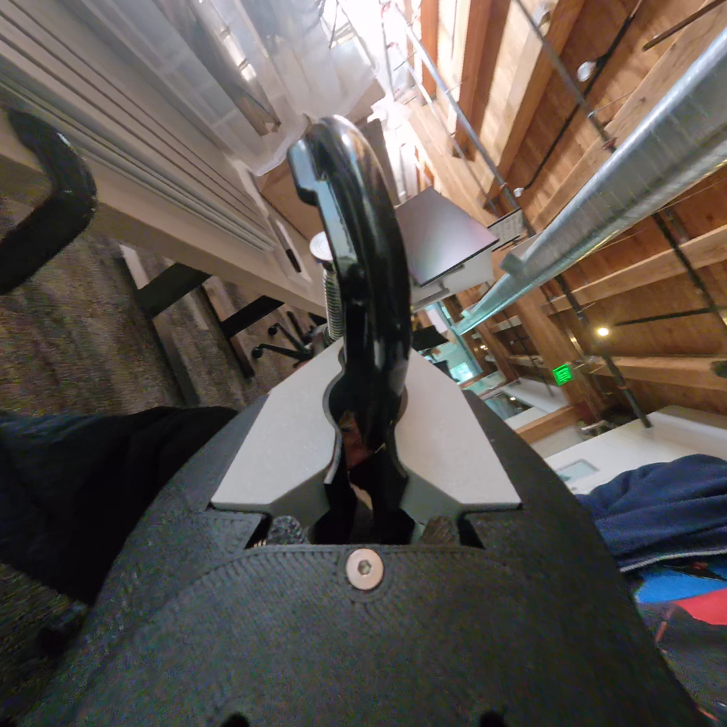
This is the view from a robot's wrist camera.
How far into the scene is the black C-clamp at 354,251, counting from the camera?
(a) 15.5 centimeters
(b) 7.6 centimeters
(b)

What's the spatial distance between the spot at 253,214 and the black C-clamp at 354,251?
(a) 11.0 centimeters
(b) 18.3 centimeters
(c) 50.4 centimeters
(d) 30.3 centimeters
(c)

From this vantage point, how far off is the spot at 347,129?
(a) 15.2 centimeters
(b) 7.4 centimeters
(b)

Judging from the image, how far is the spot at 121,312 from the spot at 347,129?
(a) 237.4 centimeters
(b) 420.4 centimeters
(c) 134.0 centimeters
(c)

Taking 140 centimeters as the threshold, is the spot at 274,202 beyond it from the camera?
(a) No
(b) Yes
(a)

